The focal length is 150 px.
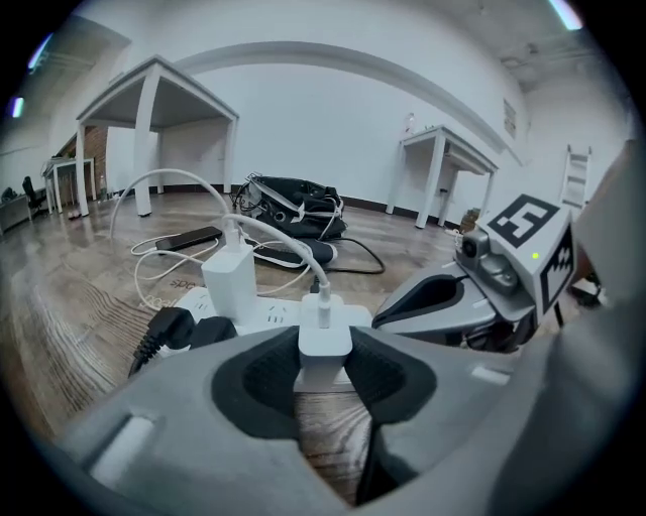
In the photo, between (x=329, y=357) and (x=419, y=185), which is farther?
(x=419, y=185)

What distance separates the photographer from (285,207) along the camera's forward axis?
1.312 ft

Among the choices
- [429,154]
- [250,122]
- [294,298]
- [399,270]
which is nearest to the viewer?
[294,298]

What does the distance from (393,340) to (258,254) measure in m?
0.269

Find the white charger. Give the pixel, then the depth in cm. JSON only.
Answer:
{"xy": [325, 338], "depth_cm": 8.4}

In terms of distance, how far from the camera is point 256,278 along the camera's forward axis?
0.244 metres

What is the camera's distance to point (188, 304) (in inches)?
5.17

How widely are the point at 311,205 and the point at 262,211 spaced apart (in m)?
0.171

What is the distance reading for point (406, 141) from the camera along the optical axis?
112.9 centimetres

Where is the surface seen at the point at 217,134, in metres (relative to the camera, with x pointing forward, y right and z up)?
(1.046, -0.998, 1.142)

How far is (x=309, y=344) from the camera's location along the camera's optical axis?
0.080 meters

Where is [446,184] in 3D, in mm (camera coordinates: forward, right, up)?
(1377, 1424, 802)

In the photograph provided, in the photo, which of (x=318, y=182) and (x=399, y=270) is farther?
(x=318, y=182)

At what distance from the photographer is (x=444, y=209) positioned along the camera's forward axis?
1.492 m

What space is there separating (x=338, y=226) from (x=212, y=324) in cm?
41.4

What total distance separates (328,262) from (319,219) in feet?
0.486

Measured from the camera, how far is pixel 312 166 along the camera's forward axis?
1.285m

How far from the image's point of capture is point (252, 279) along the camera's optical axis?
0.482 feet
